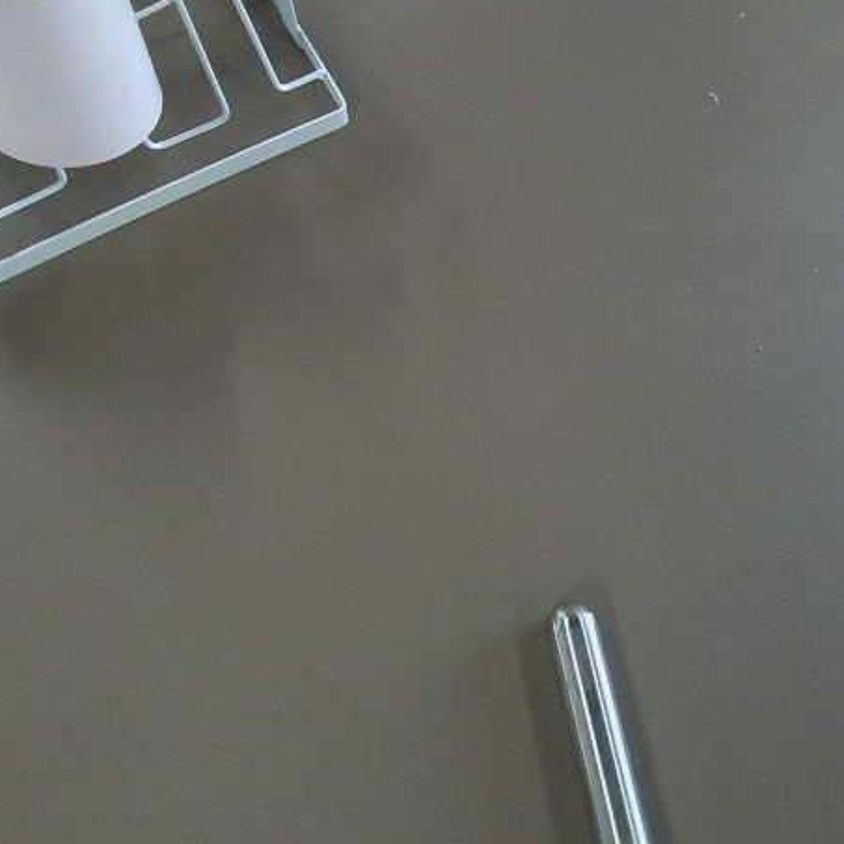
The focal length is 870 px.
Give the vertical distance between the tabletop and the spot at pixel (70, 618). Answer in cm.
0 centimetres

